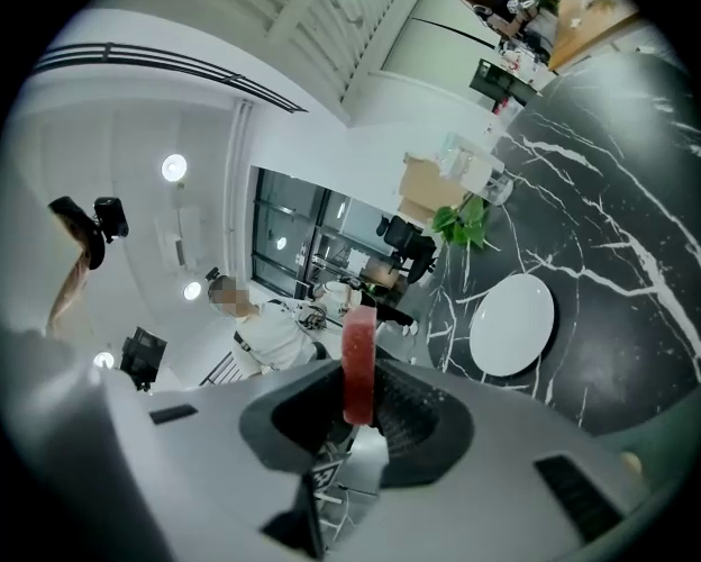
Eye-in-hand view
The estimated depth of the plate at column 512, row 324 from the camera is 18.3 centimeters.
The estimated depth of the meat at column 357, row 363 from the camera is 9.0 centimeters.
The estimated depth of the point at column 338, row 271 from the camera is 409.4 centimeters.
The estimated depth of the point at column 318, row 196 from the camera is 338.3 centimeters.
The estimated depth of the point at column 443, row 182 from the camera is 229.0 centimeters.
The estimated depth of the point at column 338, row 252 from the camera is 389.6 centimeters.
